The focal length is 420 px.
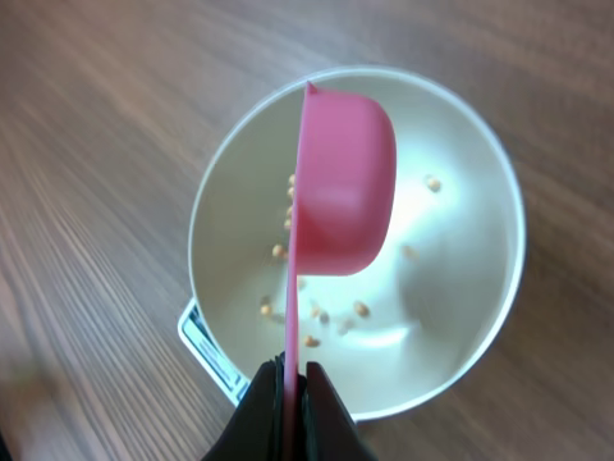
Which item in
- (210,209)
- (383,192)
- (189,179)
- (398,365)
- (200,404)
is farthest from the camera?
(189,179)

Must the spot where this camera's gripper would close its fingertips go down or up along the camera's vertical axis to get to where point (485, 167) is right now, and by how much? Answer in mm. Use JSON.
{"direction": "up", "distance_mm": 63}

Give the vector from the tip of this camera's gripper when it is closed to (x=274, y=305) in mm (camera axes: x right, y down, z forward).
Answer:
(-17, 13, 169)

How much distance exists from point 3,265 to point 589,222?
0.572 m

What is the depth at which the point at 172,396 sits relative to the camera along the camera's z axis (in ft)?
1.128

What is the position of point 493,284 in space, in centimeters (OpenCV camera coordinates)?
(8.2, 2.4, 18.6)

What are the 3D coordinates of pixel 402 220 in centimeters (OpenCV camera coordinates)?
(5.6, -0.6, 24.6)

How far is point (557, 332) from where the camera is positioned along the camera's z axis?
0.793ft

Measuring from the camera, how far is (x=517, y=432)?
24.2 centimetres

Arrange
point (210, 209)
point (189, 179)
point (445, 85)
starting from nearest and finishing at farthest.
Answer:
1. point (210, 209)
2. point (445, 85)
3. point (189, 179)

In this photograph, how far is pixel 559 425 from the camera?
9.22 inches

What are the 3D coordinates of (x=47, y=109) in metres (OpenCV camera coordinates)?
(-0.313, -0.146, 0.486)

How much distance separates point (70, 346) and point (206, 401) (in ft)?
0.568

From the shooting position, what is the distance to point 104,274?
400 millimetres

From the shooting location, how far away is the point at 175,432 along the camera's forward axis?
337 millimetres

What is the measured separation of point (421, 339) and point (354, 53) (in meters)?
0.223

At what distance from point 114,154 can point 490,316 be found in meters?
0.388

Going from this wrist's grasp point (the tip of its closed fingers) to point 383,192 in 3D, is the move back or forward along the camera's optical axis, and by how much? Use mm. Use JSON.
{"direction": "forward", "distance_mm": 40}

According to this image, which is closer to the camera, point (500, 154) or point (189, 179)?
point (500, 154)

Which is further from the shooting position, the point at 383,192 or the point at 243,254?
the point at 243,254

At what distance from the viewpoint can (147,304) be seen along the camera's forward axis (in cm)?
37.1

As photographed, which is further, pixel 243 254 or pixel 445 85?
pixel 445 85

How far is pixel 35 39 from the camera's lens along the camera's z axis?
0.524 metres

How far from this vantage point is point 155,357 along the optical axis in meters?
0.357

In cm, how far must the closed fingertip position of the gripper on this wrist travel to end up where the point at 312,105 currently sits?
8.7

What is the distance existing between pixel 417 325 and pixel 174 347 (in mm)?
217
